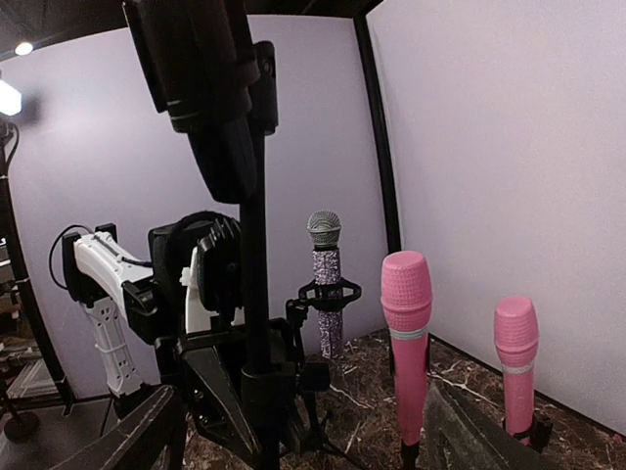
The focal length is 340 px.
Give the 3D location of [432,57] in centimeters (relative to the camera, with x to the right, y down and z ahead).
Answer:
(29.7, -41.1, 65.8)

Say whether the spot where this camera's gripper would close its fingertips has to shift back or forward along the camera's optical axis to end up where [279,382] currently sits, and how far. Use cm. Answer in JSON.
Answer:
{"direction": "forward", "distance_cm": 6.0}

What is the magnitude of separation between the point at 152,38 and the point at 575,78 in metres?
0.588

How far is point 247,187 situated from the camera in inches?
5.01

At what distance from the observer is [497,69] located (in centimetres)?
50.9

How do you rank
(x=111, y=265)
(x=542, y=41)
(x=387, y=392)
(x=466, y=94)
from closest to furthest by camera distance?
(x=111, y=265), (x=542, y=41), (x=466, y=94), (x=387, y=392)

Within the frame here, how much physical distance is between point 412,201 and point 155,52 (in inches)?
33.89

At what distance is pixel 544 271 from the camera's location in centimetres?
51.5

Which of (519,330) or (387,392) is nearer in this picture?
(519,330)

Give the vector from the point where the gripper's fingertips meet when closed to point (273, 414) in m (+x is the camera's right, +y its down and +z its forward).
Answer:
(-0.016, 0.040, 0.062)

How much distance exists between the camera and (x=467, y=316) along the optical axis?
0.744 meters

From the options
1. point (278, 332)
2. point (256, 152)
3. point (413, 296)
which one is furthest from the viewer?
point (413, 296)

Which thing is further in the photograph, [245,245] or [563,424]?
[563,424]

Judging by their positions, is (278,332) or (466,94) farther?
(466,94)

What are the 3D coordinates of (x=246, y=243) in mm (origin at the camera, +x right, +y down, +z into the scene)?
(-24, 3, 142)

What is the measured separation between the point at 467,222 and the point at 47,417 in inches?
45.82

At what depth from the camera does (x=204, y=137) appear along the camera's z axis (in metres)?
0.107

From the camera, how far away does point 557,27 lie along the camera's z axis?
1.188 feet

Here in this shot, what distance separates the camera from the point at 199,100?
9.6 cm

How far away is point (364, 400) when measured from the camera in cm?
64.6

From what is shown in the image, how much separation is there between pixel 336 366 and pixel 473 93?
706 mm

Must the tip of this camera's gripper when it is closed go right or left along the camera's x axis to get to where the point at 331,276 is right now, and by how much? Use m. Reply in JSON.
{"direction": "right", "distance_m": 0.040}

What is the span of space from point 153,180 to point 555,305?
89.4 centimetres

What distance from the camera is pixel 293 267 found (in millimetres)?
884

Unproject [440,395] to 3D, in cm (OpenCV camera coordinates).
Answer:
(3.9, 4.5, 8.2)

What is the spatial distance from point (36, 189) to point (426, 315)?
0.838 metres

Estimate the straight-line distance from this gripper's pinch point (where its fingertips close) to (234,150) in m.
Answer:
0.088
